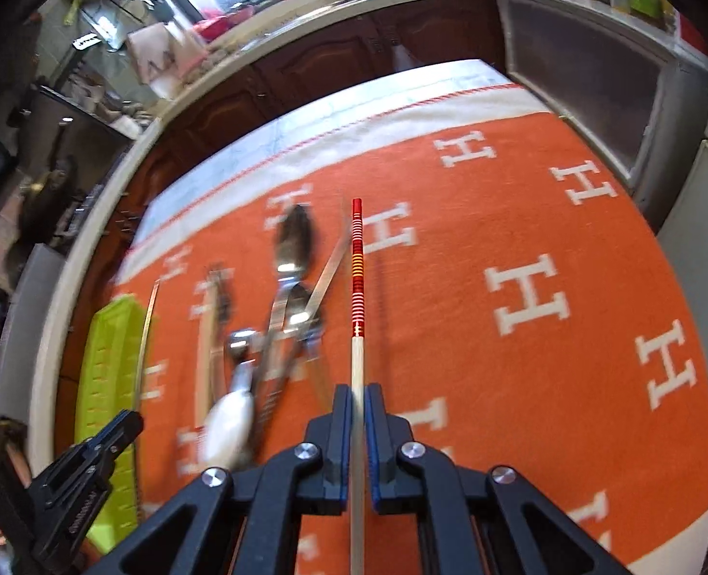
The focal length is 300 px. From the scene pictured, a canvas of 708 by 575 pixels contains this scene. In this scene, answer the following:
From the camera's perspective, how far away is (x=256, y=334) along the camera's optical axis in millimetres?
220

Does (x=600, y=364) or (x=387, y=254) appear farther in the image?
(x=387, y=254)

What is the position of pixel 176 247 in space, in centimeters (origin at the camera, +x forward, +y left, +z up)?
(34.5, 23.8, 5.9)

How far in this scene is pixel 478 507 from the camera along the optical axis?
0.190 ft

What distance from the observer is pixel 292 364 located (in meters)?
0.19

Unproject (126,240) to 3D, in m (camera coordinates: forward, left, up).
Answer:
(0.550, 0.542, 0.128)

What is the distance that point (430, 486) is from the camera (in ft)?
0.20

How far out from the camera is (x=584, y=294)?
141 mm

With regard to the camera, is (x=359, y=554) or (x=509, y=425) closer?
(x=359, y=554)

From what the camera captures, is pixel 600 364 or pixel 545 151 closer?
pixel 600 364

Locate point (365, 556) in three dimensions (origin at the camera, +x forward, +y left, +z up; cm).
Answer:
(11.6, -0.7, -15.2)

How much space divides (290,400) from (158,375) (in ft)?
0.58

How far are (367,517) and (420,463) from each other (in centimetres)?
10.2

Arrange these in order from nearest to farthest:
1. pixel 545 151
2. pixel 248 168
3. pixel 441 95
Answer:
pixel 545 151
pixel 441 95
pixel 248 168

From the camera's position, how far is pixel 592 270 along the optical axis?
0.475ft

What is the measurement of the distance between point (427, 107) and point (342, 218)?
18.0 cm

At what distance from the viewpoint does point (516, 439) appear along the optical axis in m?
0.12

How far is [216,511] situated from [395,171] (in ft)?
0.85

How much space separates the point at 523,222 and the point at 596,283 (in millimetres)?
66

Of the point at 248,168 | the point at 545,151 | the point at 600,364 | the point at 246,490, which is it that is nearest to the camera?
the point at 246,490

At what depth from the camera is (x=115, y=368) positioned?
0.716 ft

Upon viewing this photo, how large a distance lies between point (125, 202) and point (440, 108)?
0.72 m

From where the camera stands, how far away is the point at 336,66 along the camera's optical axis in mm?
687
